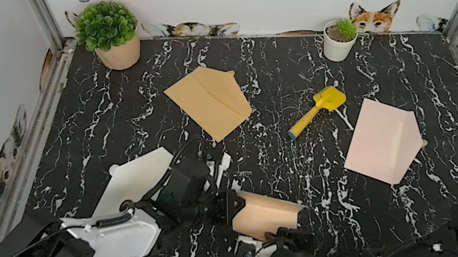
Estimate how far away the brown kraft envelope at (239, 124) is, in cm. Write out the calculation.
True span ~ 10.7 cm
Endpoints: (225, 140), (253, 109)
Apparent span = sqrt((253 - 225)**2 + (140 - 109)**2) = 42 px
Focal length ~ 410 px
Distance from the camera = focal length * true span / apparent span = 410 * 10.7 / 42 = 104.5 cm
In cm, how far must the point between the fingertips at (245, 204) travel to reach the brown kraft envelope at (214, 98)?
31.1
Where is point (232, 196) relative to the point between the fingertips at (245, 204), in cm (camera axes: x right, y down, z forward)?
-2.7, -4.2, -9.0
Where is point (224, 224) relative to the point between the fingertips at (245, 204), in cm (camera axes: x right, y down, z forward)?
-4.0, 0.6, -10.3
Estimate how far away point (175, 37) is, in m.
1.266
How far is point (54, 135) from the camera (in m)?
1.033
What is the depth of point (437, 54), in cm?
120.2
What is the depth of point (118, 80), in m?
1.146
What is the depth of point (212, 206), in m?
0.778
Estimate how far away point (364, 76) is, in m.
1.156
